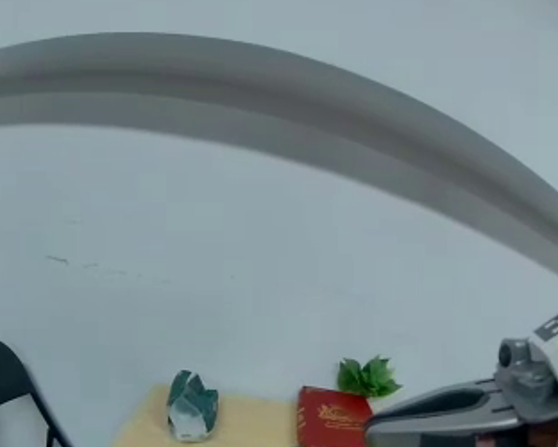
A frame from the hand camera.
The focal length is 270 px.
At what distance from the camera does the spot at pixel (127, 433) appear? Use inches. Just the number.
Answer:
14.3
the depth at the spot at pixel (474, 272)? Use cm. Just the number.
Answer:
67.5
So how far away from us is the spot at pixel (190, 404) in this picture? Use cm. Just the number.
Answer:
39.2
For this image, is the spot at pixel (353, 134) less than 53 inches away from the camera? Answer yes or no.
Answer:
Yes.
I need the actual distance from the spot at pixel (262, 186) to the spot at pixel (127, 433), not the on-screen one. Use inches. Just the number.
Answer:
23.2
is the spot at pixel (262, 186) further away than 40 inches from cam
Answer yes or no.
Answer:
No.
